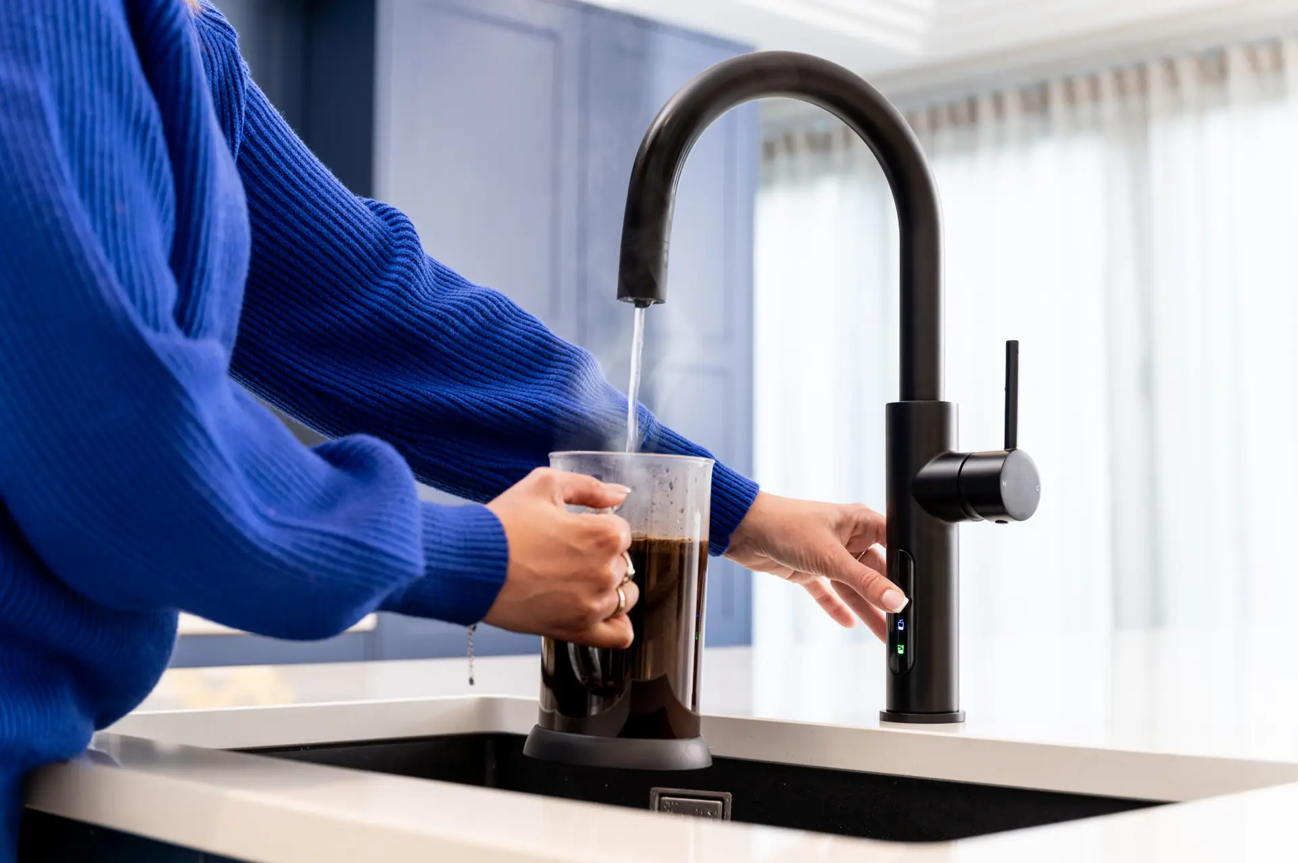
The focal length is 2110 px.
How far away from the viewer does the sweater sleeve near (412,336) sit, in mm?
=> It's roughly 1277 millimeters from the lens.
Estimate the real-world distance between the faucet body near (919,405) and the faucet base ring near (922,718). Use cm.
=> About 18.8 centimeters, straight-line.
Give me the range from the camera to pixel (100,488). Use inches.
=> 35.3 inches from the camera.
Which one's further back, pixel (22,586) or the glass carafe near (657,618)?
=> It's the glass carafe near (657,618).
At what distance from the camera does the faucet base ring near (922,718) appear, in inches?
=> Its depth is about 47.8 inches.
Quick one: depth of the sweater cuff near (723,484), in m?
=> It's 1.327 meters away.
